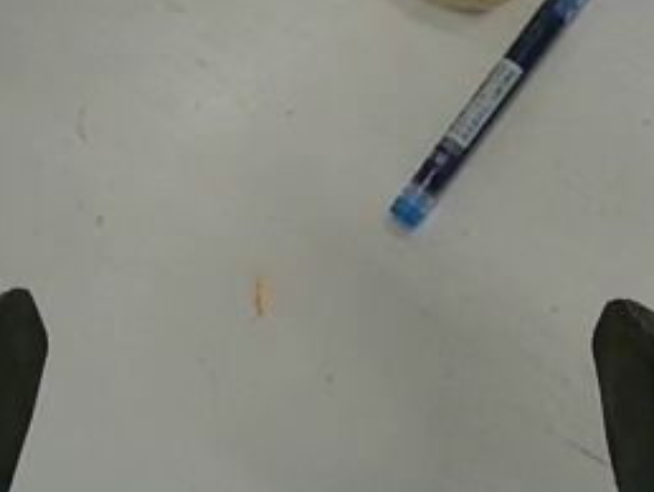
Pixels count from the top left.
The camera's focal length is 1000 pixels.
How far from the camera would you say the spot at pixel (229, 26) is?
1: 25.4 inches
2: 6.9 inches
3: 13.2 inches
3
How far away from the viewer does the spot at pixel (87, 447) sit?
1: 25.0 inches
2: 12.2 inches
2
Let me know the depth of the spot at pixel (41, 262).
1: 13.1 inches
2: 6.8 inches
1
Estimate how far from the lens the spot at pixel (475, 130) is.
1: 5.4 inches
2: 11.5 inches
2
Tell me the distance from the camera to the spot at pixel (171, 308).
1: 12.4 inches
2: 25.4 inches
1
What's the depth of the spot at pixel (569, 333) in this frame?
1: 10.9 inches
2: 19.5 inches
1
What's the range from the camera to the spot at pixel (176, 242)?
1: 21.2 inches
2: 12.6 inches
2
